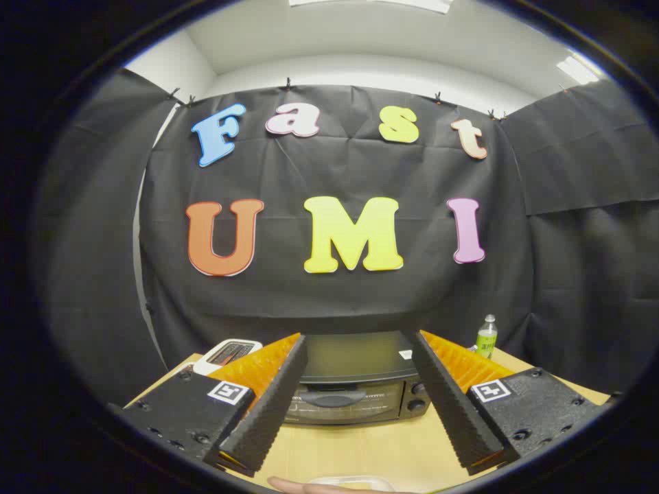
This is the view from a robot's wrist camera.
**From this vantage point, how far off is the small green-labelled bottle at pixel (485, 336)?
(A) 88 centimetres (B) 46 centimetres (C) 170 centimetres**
(B) 46 centimetres

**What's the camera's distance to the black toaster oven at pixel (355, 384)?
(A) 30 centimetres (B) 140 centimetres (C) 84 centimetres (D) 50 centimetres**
(A) 30 centimetres

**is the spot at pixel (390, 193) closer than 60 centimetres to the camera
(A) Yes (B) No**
(B) No

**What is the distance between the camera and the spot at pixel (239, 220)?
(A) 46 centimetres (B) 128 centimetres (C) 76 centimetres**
(C) 76 centimetres

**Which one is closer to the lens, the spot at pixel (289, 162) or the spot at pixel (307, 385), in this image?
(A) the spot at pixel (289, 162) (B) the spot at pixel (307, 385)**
(B) the spot at pixel (307, 385)

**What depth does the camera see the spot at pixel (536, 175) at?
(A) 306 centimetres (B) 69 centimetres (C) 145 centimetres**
(B) 69 centimetres

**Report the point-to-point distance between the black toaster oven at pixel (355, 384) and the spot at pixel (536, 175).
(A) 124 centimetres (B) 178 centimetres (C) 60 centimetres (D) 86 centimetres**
(A) 124 centimetres

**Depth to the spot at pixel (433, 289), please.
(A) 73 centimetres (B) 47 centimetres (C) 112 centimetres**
(A) 73 centimetres

